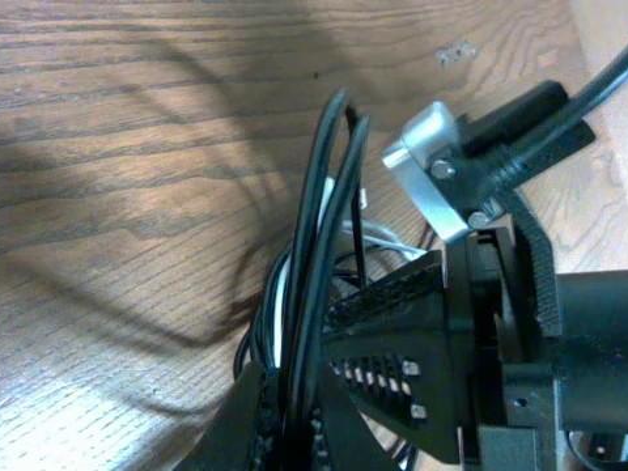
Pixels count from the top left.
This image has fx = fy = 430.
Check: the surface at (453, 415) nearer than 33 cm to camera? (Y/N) Y
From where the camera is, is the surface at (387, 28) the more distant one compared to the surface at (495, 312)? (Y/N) Y
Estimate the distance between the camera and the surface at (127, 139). Depth: 16.8 cm.
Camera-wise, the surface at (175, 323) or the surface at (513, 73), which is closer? The nearer one is the surface at (175, 323).
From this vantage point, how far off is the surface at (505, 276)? It's roughly 15.2 cm from the lens.
